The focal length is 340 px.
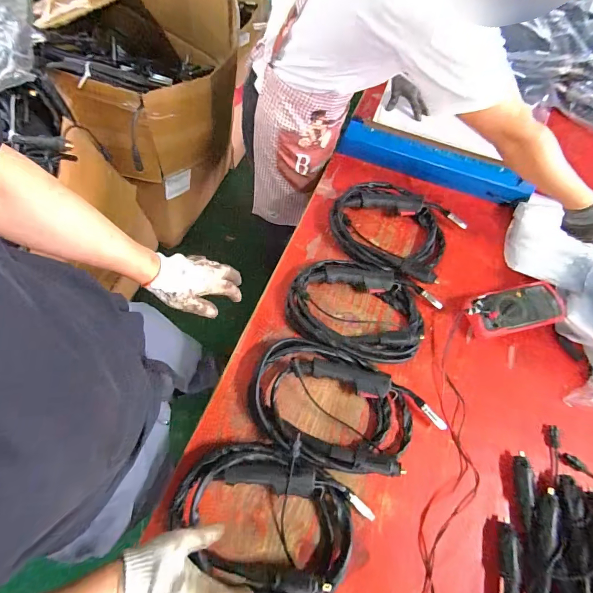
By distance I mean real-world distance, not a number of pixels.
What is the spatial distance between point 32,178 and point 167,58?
110.9 centimetres

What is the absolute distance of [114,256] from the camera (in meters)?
0.477

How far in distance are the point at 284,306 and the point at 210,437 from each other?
1.012 ft

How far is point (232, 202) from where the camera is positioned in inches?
66.69

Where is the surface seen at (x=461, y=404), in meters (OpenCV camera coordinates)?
(0.334, 0.220, 0.714)

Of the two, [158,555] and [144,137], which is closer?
[158,555]

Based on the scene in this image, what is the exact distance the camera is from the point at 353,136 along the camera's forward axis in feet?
3.084

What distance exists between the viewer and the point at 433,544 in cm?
59.9

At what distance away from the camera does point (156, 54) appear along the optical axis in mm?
1200

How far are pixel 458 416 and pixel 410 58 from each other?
680 millimetres

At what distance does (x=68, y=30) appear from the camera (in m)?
1.098

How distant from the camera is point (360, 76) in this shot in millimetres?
692

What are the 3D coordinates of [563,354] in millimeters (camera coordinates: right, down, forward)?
(556, 122, 742)

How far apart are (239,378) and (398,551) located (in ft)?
1.340

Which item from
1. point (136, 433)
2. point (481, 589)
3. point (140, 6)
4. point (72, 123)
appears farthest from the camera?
point (140, 6)

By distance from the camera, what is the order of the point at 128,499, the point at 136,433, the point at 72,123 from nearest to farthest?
the point at 136,433
the point at 128,499
the point at 72,123

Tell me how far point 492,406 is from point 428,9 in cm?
72.7

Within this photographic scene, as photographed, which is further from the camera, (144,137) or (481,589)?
(144,137)

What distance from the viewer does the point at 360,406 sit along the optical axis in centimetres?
68.3

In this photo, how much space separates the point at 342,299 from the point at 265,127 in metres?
0.477

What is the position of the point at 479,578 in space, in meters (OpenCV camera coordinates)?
(0.308, 0.477, 0.593)

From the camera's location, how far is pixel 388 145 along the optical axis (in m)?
0.947
